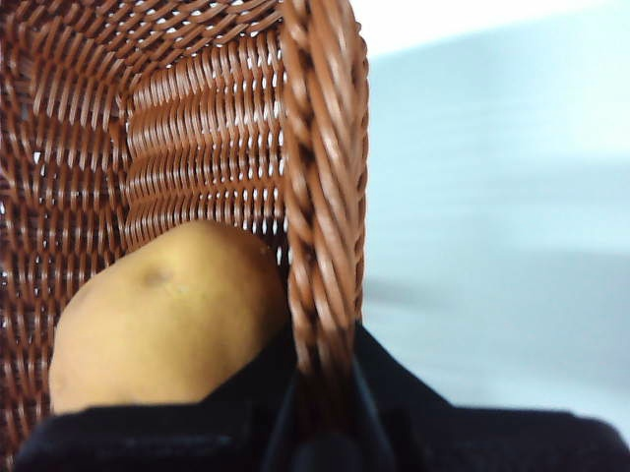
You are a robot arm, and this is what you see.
The depth offset of the surface at (75,278) relative to the surface at (339,456) is 14.8 centimeters.
The extra depth of the surface at (227,93) over the surface at (343,291) is 10.3 centimeters.
Measured from the camera, the surface at (110,258) is 23.1 centimeters away.
The 3D distance between the surface at (227,93) and the surface at (75,278) comes to 12.0 centimeters.
The distance of the surface at (343,291) from the surface at (339,456) is about 3.3 centimeters.
